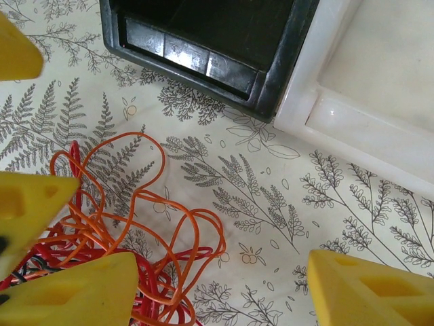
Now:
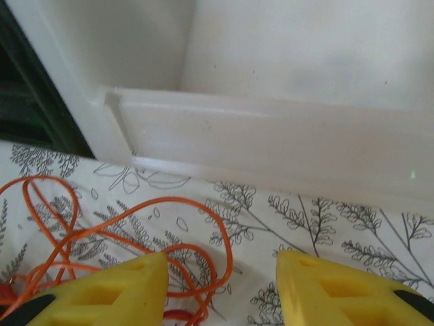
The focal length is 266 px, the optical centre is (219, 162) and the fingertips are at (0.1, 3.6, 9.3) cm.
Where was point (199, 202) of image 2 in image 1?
[301, 173]
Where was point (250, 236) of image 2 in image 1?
[331, 205]
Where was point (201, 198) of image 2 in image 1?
[303, 171]
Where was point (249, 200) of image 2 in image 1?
[337, 182]
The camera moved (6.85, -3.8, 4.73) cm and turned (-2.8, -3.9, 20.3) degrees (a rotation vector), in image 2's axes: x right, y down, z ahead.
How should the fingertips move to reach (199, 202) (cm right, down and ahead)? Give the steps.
Match in image 1: (301, 173)
Lens distortion: small
With the camera's turn undone = (301, 173) rotated by (2.8, 3.9, -20.3) degrees = (317, 127)
Parallax in x = 317 - 199 = 118 px
Pixels from centre = 317 - 219 = 98 px
Depth = (focal length * move right - pixels from centre * move ahead) / parallax = (266 * 6.85 - 98 * 4.73) / 118 = (1822.1 - 463.54) / 118 = 1358.56 / 118 = 11.5 cm
Right of the camera = (x - centre x) * depth / focal length = (199 - 219) * 11.5 / 266 = -0.9 cm
Down from the camera = (y - centre y) * depth / focal length = (202 - 162) * 11.5 / 266 = 1.7 cm
From the fingertips = (right, down, depth) - fingertips = (-0.9, 1.7, 11.5) - (0.1, 3.6, 9.3) = (-1.0, -1.9, 2.2) cm
Between the fingers? no
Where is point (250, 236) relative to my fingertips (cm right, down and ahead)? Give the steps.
Match in image 1: (331, 205)
Lens distortion: small
With the camera's turn undone = (331, 205) rotated by (2.8, 3.9, -20.3) degrees = (358, 147)
Parallax in x = 358 - 250 = 108 px
Pixels from centre = 358 - 219 = 139 px
Depth = (focal length * move right - pixels from centre * move ahead) / parallax = (266 * 6.85 - 139 * 4.73) / 108 = (1822.1 - 657.47) / 108 = 1164.63 / 108 = 10.8 cm
Right of the camera = (x - centre x) * depth / focal length = (250 - 219) * 10.8 / 266 = 1.3 cm
Down from the camera = (y - centre y) * depth / focal length = (236 - 162) * 10.8 / 266 = 3.0 cm
From the fingertips = (right, down, depth) - fingertips = (1.3, 3.0, 10.8) - (0.1, 3.6, 9.3) = (1.2, -0.6, 1.5) cm
Between the fingers? maybe
